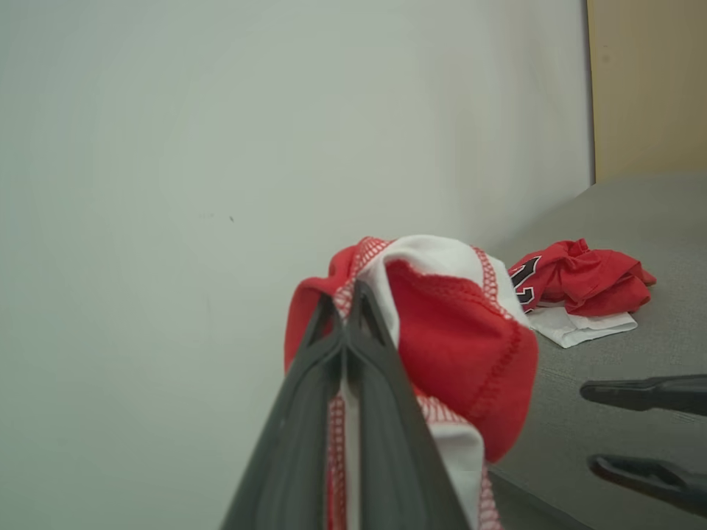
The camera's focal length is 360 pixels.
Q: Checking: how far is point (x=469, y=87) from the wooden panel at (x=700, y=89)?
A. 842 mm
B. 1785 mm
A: A
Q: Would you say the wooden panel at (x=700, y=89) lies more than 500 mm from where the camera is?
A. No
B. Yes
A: B
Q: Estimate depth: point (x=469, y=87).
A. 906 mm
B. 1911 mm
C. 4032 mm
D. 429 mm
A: A
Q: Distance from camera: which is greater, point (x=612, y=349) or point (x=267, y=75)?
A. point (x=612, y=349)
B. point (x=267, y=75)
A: B
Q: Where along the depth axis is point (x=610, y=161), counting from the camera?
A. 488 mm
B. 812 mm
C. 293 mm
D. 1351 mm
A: D
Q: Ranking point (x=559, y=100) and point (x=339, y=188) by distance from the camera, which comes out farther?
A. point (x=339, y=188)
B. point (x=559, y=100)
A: B
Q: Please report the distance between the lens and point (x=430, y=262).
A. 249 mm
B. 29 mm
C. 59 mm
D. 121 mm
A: D
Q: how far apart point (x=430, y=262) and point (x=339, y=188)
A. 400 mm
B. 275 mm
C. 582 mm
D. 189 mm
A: C
